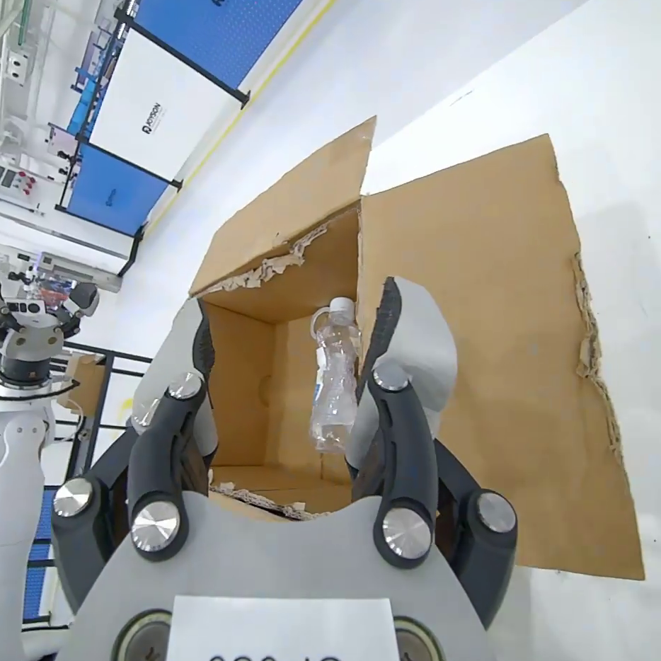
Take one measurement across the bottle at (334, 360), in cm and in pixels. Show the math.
Physical size ≈ 17.5 cm
Endpoints: (333, 452), (335, 298)
Size in pixels = √((335 − 333)² + (452 − 298)²) = 154 px
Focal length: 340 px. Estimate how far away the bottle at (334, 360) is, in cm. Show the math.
Distance = focal length × physical size ÷ size in pixels = 340 × 17.5 ÷ 154 = 38.6 cm
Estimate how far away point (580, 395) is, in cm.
15.3
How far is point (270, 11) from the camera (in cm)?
243.5
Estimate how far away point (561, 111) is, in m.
0.307
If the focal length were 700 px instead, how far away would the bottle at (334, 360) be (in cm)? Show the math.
Distance = focal length × physical size ÷ size in pixels = 700 × 17.5 ÷ 154 = 79.5 cm
